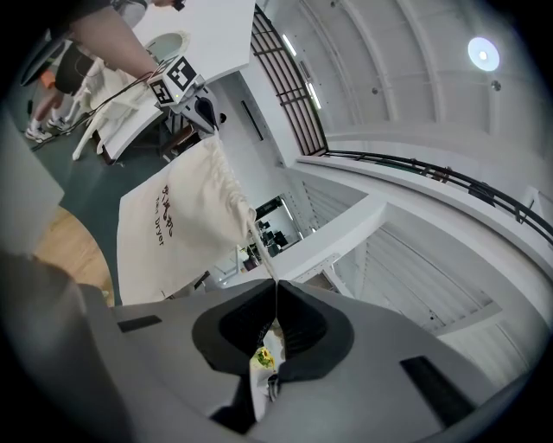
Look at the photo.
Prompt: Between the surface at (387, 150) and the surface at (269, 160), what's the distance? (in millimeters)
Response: about 3757 mm

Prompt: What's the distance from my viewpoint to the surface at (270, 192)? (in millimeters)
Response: about 4436 mm

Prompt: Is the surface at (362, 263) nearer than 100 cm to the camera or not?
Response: no

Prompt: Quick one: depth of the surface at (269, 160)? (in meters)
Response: about 3.876 m

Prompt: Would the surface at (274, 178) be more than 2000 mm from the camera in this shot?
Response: yes

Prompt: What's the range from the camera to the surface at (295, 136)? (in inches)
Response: about 112.1 in

